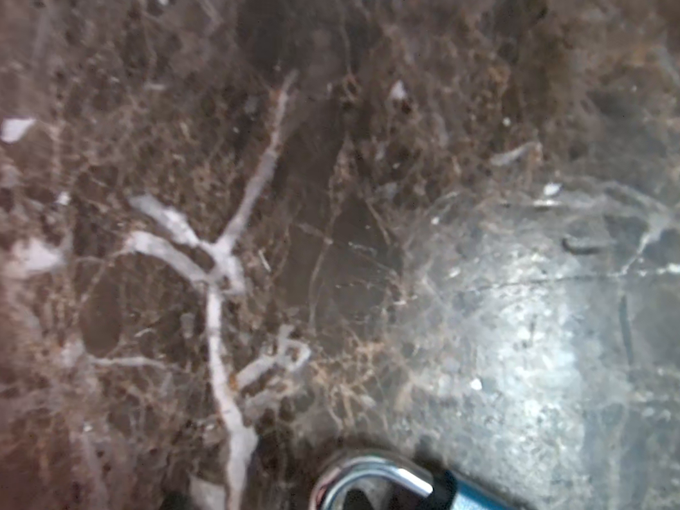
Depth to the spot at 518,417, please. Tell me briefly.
The z-distance from the camera to the spot at 518,417 is 0.123 m.
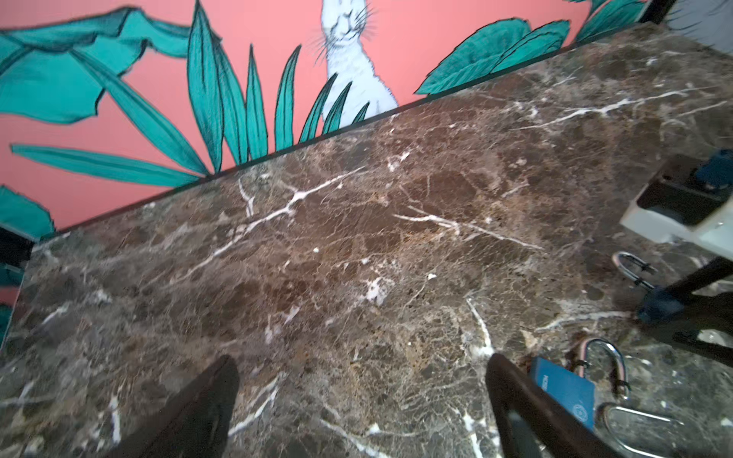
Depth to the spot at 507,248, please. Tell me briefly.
The z-distance from the camera to the spot at 507,248 is 0.292 m.
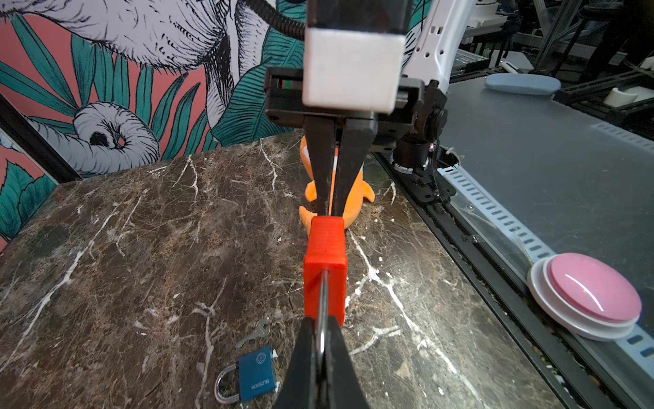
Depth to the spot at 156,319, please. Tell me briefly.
The z-distance from the camera to the spot at 156,319 is 0.300 m.
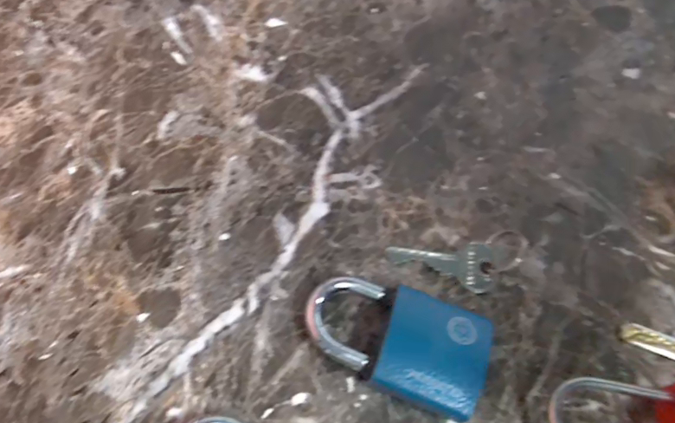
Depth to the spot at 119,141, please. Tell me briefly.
The z-distance from the camera to the spot at 119,141 is 0.246 m.
